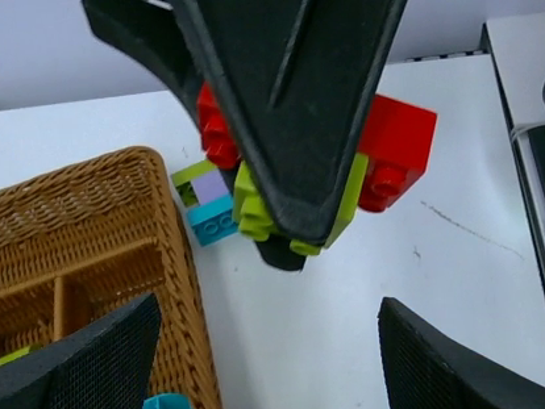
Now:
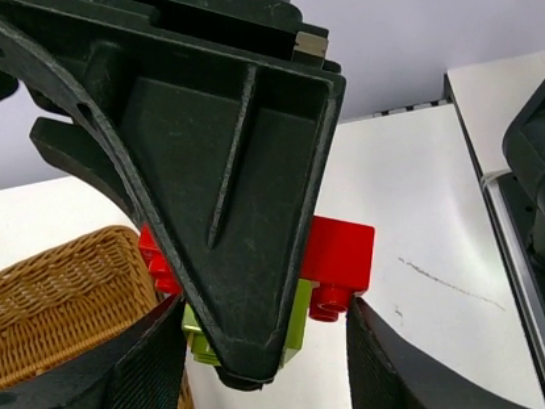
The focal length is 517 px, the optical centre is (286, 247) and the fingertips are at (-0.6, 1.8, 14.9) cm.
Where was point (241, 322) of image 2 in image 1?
[298, 182]
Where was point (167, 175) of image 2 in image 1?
[231, 31]
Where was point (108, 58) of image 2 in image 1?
out of view
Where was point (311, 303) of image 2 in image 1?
[364, 181]
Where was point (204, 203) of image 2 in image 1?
[267, 62]
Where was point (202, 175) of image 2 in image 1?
[266, 35]
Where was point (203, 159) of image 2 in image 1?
[268, 19]
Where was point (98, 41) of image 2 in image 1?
out of view
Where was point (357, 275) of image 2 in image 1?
[413, 157]
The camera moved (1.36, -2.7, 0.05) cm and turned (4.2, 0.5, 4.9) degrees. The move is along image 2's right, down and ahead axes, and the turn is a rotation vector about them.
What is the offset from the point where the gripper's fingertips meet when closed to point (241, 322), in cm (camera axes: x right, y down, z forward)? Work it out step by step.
In image 1: (298, 182)
Lens distortion: small
Without the rotation = (298, 182) rotated by (-4.2, -0.5, -4.9) degrees = (289, 220)
Shift in y = 220 − 322 = -102 px
Pixels from centre = 220 − 247 = -27 px
Depth = (focal length × move down − pixels from centre × move ahead) / shift = (517 × (-2.7) − (-27) × 0.05) / (-102) = (-1395.9 − (-1.35)) / (-102) = -1394.55 / (-102) = 13.7 cm
Right of the camera = (x − centre x) × depth / focal length = (241 − 286) × 13.7 / 517 = -1.2 cm
Down from the camera = (y − centre y) × depth / focal length = (322 − 247) × 13.7 / 517 = 2.0 cm
Offset = (right, down, depth) − fingertips = (-1.2, 2.0, 13.7) − (-0.6, 1.8, 14.9) = (-0.6, 0.2, -1.2) cm
Between the fingers? yes
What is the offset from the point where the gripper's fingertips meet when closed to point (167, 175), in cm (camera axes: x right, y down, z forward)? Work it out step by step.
In image 1: (231, 31)
Lens distortion: small
Without the rotation = (231, 31) rotated by (-4.2, -0.5, -4.9) degrees = (212, 79)
Shift in y = 79 − 175 = -96 px
Pixels from centre = 79 − 247 = -168 px
Depth = (focal length × move down − pixels from centre × move ahead) / shift = (517 × (-2.7) − (-168) × 0.05) / (-96) = (-1395.9 − (-8.4)) / (-96) = -1387.5 / (-96) = 14.5 cm
Right of the camera = (x − centre x) × depth / focal length = (167 − 286) × 14.5 / 517 = -3.3 cm
Down from the camera = (y − centre y) × depth / focal length = (175 − 247) × 14.5 / 517 = -2.0 cm
Offset = (right, down, depth) − fingertips = (-3.3, -2.0, 14.5) − (-0.6, 1.8, 14.9) = (-2.7, -3.8, -0.4) cm
Between the fingers? no
